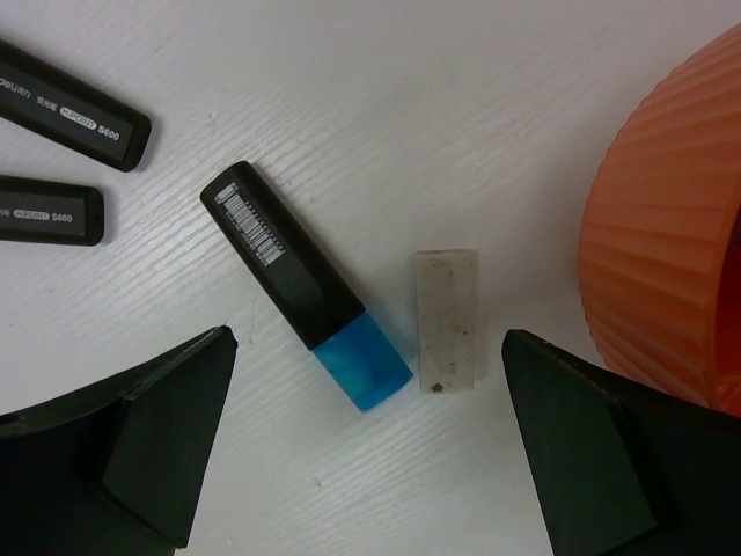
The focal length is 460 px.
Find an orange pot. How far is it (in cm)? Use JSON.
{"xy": [660, 260], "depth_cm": 9.7}
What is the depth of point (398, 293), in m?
0.178
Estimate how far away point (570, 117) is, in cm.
16.1
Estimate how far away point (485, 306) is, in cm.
17.5
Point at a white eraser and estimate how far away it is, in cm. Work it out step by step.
Location: (446, 272)
Endpoints: (446, 250), (446, 392)
Span in pixels = 392 - 250 = 142 px
Physical span: about 5.3 cm
Depth = focal length * physical span / span in pixels = 460 * 5.3 / 142 = 17.2 cm
